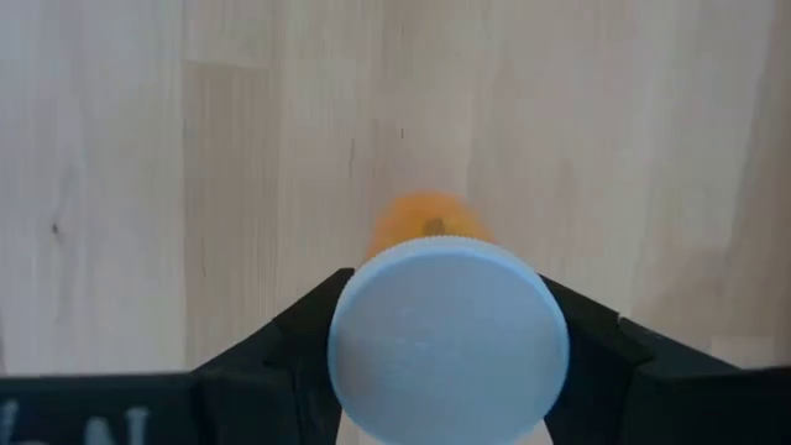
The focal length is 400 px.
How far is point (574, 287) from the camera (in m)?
0.206
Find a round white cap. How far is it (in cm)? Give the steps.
Pixel: (449, 345)
Opposite edges: (329, 340), (567, 340)
Size in the image = 567 − 329 = 238 px
Real size ≈ 4.2 cm
Depth = focal length × real size ÷ size in the image = 400 × 4.2 ÷ 238 = 7.1 cm
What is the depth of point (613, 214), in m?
0.201
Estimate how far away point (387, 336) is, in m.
0.068
